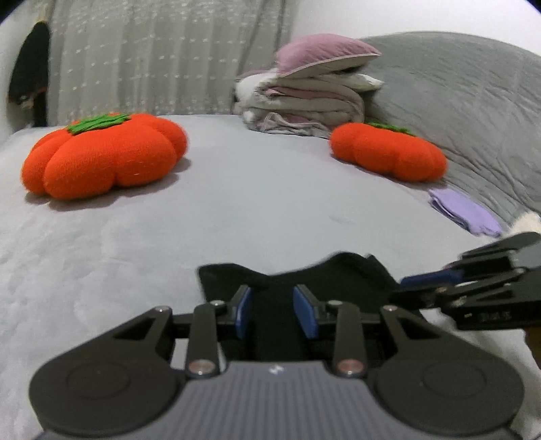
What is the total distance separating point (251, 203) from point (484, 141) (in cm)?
81.3

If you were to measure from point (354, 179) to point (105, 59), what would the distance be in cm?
237.5

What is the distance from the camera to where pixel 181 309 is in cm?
20.6

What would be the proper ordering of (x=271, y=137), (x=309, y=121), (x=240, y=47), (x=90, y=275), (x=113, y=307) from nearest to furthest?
(x=113, y=307) < (x=90, y=275) < (x=271, y=137) < (x=309, y=121) < (x=240, y=47)

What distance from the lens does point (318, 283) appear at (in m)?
0.24

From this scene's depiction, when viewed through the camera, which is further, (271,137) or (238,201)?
(271,137)

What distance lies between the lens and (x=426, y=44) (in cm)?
75.0

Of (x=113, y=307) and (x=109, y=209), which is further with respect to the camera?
(x=109, y=209)

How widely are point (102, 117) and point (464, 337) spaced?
0.75m

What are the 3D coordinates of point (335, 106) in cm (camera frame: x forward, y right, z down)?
(98.3, 26.2, -55.7)

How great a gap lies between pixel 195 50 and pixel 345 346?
2.50 m

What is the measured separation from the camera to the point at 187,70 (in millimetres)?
1840

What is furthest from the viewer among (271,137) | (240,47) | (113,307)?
(240,47)

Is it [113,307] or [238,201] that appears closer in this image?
[113,307]

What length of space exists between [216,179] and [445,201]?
0.53 metres

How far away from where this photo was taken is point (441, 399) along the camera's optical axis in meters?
0.04

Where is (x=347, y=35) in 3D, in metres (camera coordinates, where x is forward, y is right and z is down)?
(1.329, 0.508, -1.409)

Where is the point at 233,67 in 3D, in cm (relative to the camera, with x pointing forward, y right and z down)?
(195.3, -39.1, -154.5)

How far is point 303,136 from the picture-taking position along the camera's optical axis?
98.9 centimetres

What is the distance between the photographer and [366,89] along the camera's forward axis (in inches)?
40.47

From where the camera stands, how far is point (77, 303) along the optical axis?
0.18 metres

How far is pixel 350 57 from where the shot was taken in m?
0.77
